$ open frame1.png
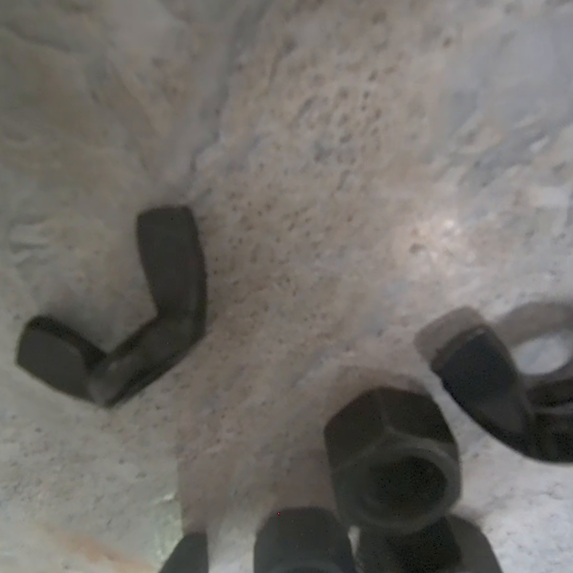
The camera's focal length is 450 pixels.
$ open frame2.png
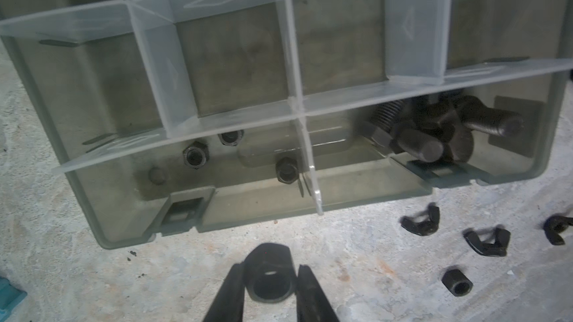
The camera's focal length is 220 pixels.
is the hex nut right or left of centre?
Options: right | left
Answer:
left
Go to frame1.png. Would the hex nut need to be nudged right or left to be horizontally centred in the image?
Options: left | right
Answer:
left
